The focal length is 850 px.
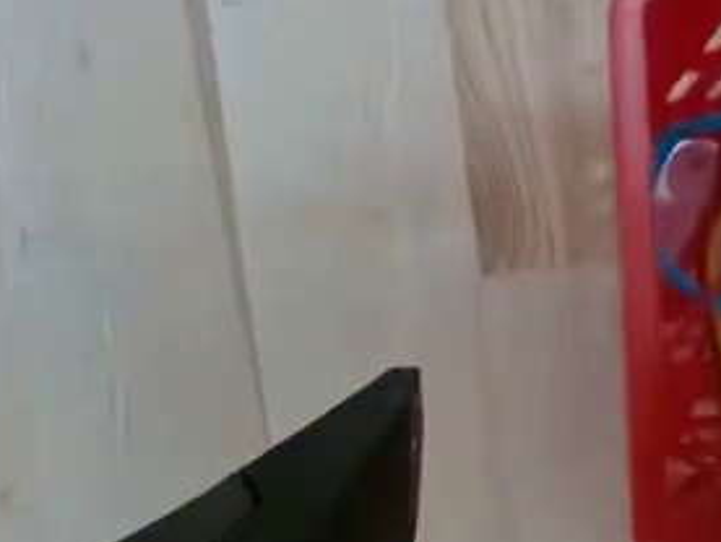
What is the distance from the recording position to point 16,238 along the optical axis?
16.8 cm

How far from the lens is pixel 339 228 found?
0.529 feet

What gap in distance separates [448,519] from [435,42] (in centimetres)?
9.0

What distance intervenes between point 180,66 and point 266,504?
0.365ft

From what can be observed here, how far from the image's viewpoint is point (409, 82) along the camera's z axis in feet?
0.52

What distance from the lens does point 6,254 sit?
0.17 metres

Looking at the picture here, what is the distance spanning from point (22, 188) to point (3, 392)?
38 mm

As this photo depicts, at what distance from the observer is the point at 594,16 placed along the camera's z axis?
15.4cm

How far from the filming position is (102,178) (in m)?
0.17

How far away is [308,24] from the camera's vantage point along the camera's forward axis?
0.16 m

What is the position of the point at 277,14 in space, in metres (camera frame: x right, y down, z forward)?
(-0.015, -0.048, 0.161)

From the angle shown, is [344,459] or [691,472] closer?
[344,459]

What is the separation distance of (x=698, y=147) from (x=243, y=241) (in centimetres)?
8.6

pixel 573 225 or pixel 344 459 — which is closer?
pixel 344 459

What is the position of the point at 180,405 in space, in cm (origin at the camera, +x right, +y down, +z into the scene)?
(-3.2, 2.5, 16.6)

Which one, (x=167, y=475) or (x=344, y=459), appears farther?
(x=167, y=475)

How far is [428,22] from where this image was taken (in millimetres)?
158

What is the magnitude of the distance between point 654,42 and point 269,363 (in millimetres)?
91

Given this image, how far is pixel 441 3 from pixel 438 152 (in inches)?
1.10

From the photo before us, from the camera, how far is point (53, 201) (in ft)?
0.55

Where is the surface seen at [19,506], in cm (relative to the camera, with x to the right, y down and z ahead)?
(-6.2, 4.4, 17.0)
